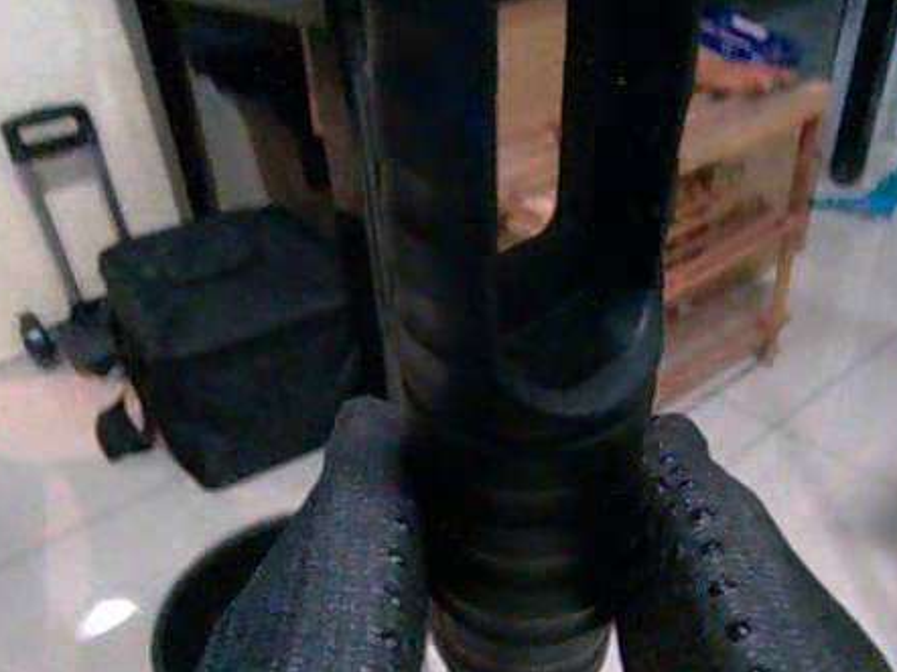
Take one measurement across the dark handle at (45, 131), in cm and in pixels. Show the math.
True span ~ 14.0 cm
Edges: (7, 144), (90, 118)
Span in the image = sqrt((90 - 7)**2 + (144 - 118)**2) = 87 px
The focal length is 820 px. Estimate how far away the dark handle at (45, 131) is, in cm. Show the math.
Distance from the camera = focal length * true span / span in the image = 820 * 14.0 / 87 = 132.0 cm
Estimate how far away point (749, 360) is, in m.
1.35
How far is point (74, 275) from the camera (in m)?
1.52
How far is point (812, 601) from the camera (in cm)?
6.6
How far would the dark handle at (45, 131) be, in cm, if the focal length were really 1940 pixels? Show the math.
Distance from the camera = focal length * true span / span in the image = 1940 * 14.0 / 87 = 312.2 cm
